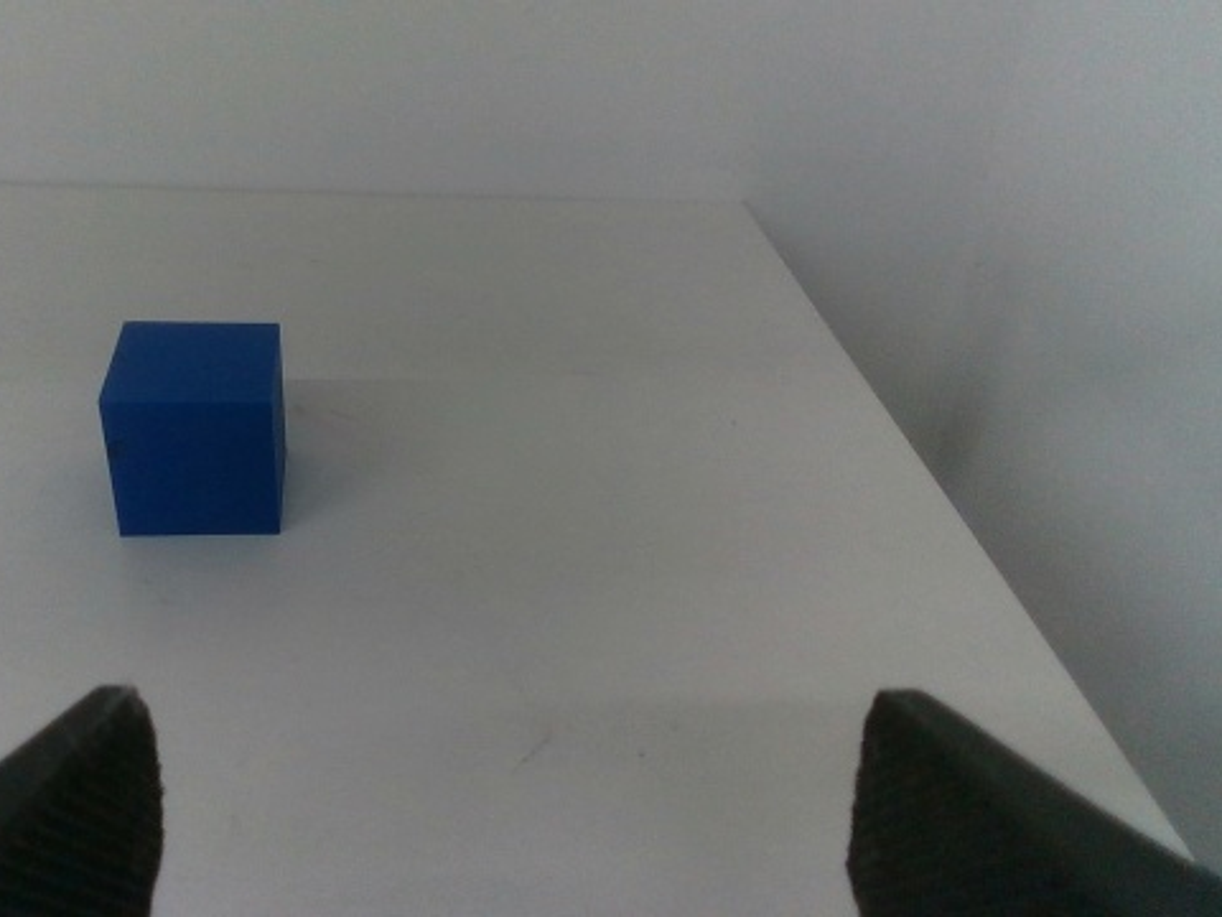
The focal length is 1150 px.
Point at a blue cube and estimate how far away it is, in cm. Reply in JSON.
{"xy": [197, 426], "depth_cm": 35.6}
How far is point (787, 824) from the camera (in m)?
0.295
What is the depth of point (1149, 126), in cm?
52.3
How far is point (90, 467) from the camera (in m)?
0.412
